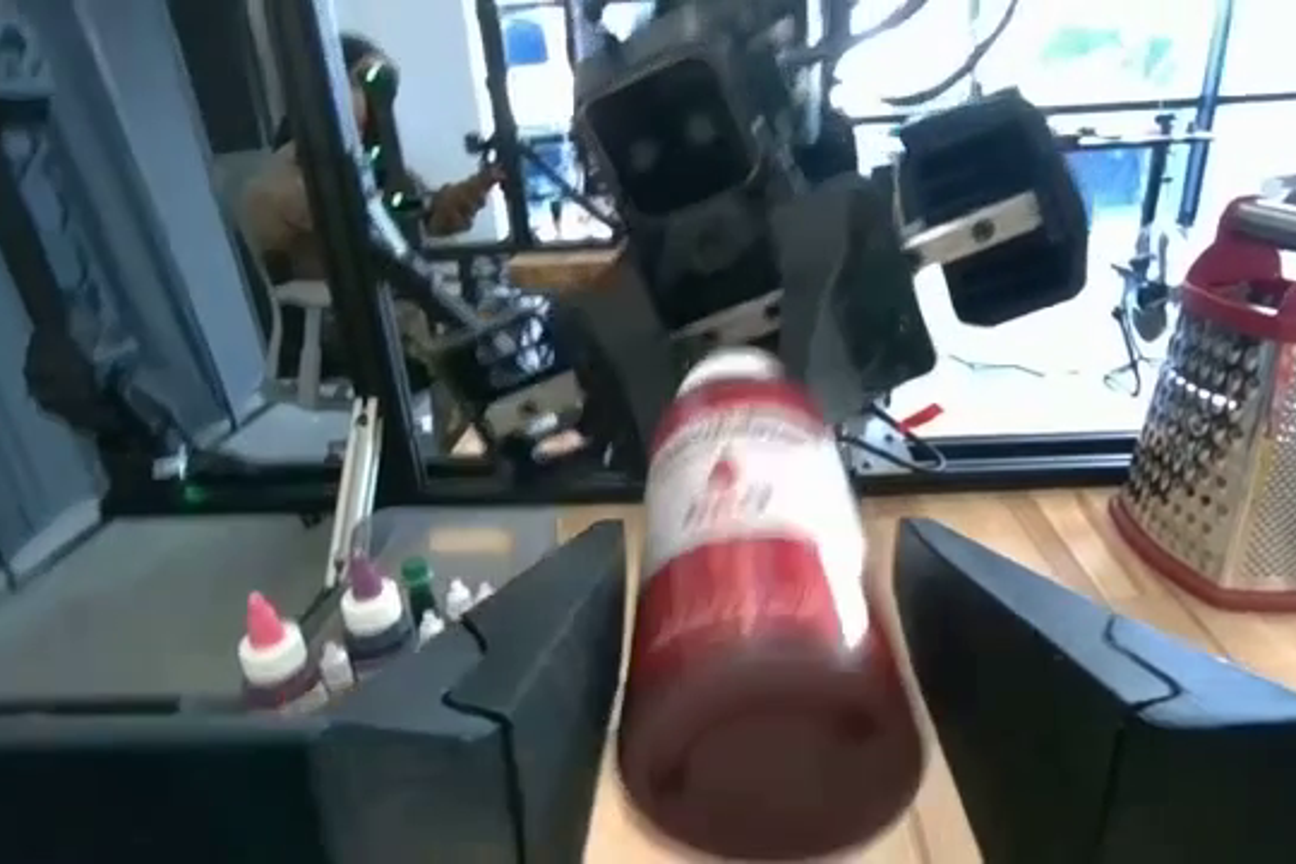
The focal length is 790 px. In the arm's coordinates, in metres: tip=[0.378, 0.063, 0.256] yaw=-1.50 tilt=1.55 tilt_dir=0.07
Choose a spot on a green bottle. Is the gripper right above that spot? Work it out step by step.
Green bottle: pixel (416, 567)
Going straight down, the gripper lands: below the image
Offset right in the image ≈ -0.212 m
Offset up in the image ≈ 0.331 m
Image right, in the arm's axes = (cos(yaw), sin(yaw)) = (cos(-1.50), sin(-1.50)) = (0.071, -0.997)
Image up, in the arm's axes = (-sin(yaw), cos(yaw)) = (0.997, 0.071)
Move = offset right × image right + offset up × image up = -0.212 × (0.071, -0.997) + 0.331 × (0.997, 0.071) = (0.315, 0.235) m
Goal = tip + move = (0.378, 0.063) + (0.315, 0.235) = (0.693, 0.298) m
Length of the move = √(0.315² + 0.235²) = 0.393 m
Lined up (within 0.02 m)? 0.393 ≥ 0.02, so no
